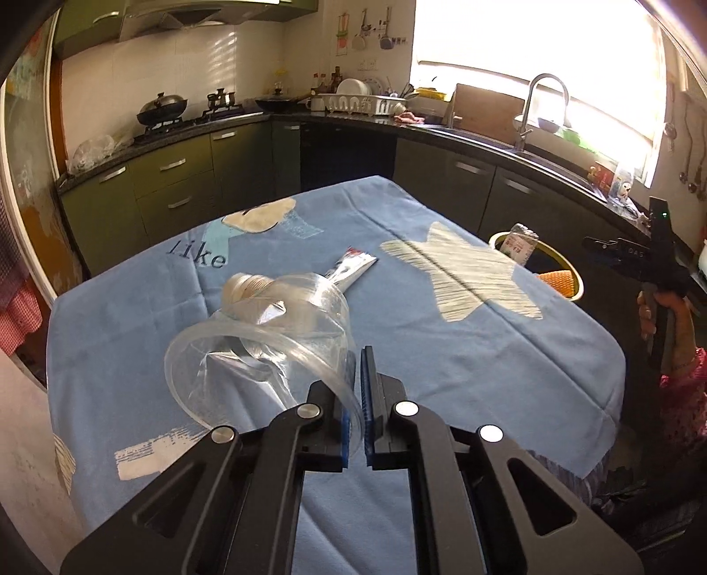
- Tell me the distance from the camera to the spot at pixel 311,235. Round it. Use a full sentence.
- From the lens, the spot at pixel 311,235 is about 37 cm away.
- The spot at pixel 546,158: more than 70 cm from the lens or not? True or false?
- True.
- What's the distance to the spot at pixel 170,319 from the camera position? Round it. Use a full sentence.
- In camera coordinates, the spot at pixel 170,319 has a depth of 24 cm.
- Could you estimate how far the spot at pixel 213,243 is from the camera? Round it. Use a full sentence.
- The camera is separated from the spot at pixel 213,243 by 32 cm.
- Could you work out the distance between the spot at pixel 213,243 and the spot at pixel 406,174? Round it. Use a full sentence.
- Measured in 3D, the distance from the spot at pixel 213,243 to the spot at pixel 406,174 is 86 cm.
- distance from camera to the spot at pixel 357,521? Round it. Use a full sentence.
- From where the picture was taken, the spot at pixel 357,521 is about 13 cm away.
